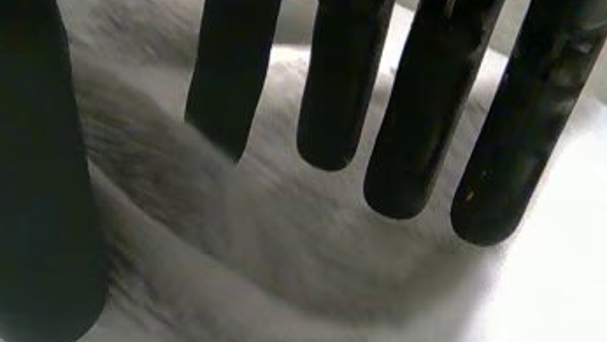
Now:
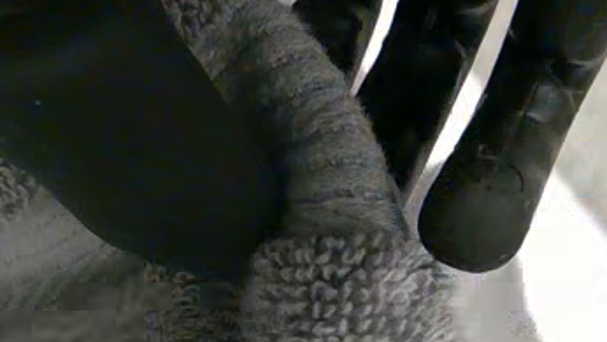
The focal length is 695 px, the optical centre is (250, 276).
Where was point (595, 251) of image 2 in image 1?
out of view
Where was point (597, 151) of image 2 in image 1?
out of view
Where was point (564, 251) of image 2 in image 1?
out of view
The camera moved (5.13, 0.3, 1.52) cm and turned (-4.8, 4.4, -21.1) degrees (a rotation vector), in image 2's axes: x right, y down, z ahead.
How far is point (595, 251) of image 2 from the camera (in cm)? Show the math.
In image 1: out of view, so can't triangulate
Depth ≈ 52.4 cm
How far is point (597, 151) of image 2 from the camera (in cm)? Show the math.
In image 1: out of view, so can't triangulate
Depth ≈ 53.7 cm
